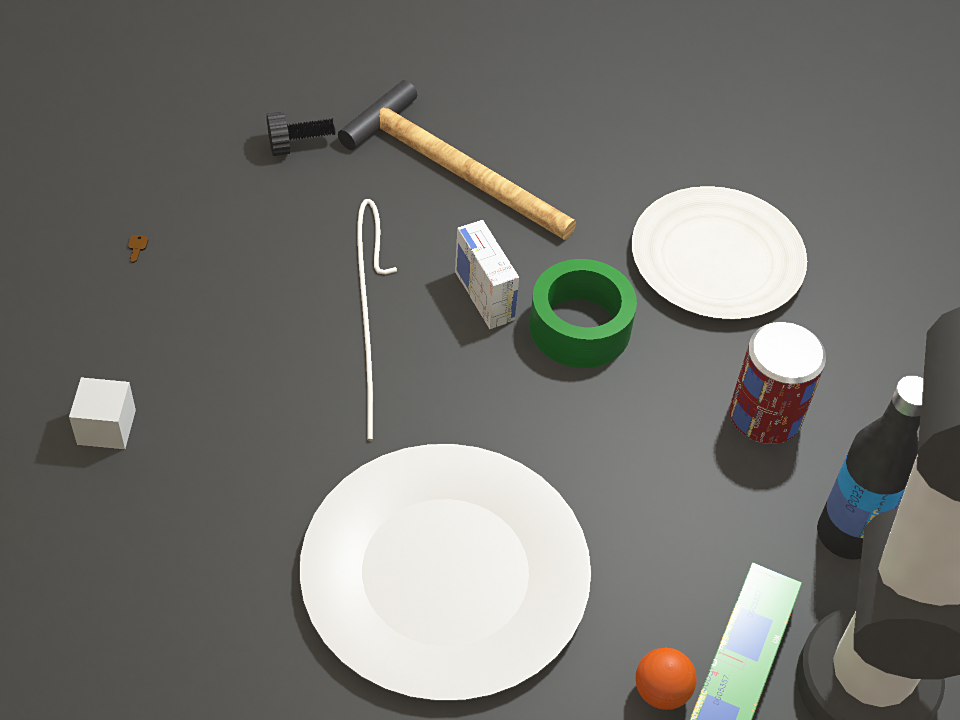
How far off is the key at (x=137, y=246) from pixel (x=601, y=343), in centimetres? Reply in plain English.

Pixel (x=601, y=343) and the key at (x=137, y=246) are 51 centimeters apart.

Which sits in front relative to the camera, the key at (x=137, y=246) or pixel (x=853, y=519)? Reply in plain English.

Measured from the camera, the closer of the key at (x=137, y=246) and pixel (x=853, y=519) is pixel (x=853, y=519).

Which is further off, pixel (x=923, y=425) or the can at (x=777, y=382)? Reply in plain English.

Measured from the camera, the farther of pixel (x=923, y=425) and the can at (x=777, y=382) is the can at (x=777, y=382).

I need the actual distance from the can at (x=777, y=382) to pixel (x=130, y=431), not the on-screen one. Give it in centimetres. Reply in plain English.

Measured in 3D, the distance from the can at (x=777, y=382) to pixel (x=130, y=431) is 63 centimeters.

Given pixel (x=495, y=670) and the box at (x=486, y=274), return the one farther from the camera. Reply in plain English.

When pixel (x=495, y=670) and the box at (x=486, y=274) are compared by camera distance, the farther is the box at (x=486, y=274).

